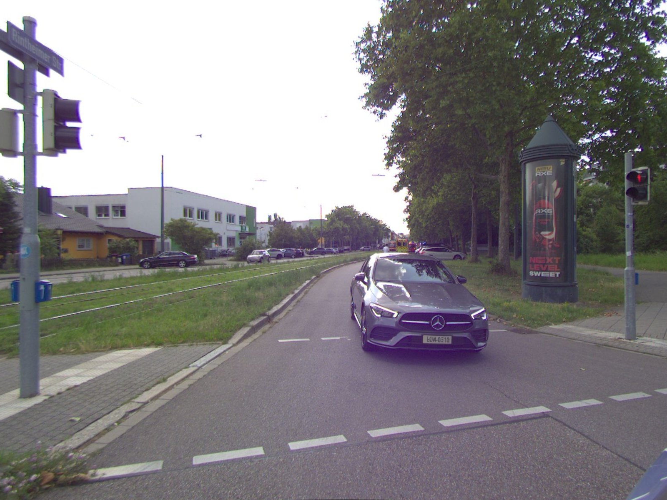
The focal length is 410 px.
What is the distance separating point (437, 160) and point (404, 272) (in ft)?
48.8

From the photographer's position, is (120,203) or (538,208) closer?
(538,208)

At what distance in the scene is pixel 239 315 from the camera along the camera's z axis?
8.17 metres

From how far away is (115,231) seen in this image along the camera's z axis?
46.3 metres

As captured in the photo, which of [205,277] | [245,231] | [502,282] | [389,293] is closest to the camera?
[389,293]

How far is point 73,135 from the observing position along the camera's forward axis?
13.7 ft

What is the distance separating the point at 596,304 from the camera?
11.3 meters

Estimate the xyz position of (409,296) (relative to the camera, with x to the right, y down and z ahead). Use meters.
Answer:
(1.08, 0.62, 5.77)

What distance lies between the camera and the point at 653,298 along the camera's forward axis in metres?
12.8

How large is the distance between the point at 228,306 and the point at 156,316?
1675 mm

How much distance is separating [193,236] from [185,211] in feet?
69.5

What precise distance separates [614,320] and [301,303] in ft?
23.8

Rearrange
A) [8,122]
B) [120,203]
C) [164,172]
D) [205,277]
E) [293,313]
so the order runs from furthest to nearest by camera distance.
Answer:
1. [120,203]
2. [164,172]
3. [205,277]
4. [293,313]
5. [8,122]

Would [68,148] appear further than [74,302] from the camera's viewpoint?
No

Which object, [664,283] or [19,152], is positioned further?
[664,283]

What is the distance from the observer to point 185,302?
1151 cm

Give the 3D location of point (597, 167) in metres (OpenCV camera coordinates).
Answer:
(11.17, -3.35, 17.13)

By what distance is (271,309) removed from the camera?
9.31m

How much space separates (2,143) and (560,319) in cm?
984

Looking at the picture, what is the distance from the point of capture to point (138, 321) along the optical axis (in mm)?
8146

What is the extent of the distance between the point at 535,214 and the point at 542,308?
3668 millimetres

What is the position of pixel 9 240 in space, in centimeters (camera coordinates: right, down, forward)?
(-2432, -72, 3189)

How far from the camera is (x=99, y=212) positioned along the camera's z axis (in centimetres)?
5682
